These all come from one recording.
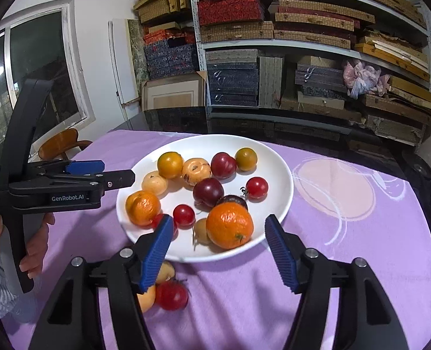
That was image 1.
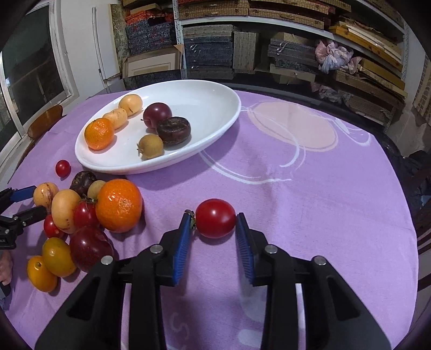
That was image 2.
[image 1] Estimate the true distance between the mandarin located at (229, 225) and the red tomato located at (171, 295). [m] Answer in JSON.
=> {"estimate_m": 0.090}
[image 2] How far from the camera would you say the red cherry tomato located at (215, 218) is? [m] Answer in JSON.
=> {"estimate_m": 0.114}
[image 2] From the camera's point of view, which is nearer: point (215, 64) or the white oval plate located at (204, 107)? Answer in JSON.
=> {"estimate": "white oval plate located at (204, 107)"}
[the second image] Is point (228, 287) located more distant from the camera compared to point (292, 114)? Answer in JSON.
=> {"estimate": false}
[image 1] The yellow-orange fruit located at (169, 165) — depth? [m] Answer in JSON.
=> {"estimate_m": 0.252}
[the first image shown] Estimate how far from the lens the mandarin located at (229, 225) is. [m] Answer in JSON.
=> {"estimate_m": 0.164}
